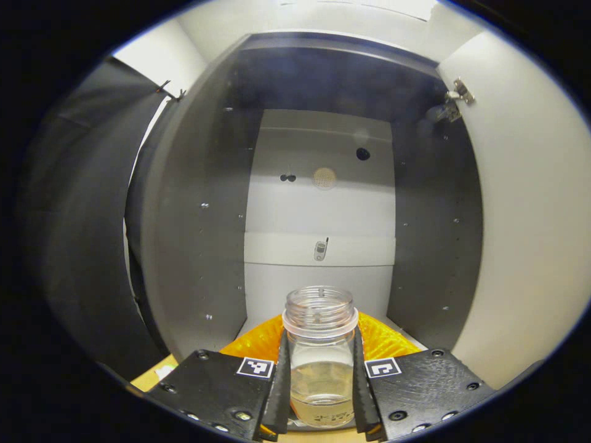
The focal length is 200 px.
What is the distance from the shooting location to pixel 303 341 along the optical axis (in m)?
0.089

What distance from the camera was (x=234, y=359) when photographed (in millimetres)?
67

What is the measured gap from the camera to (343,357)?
7.6 cm

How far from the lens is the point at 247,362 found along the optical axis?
0.065 meters

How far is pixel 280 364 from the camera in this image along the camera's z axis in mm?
69

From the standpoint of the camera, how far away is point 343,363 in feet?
0.236

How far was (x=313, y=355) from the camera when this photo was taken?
0.081 m

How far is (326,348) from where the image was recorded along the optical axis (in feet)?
0.273

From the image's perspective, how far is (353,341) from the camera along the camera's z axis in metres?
0.087
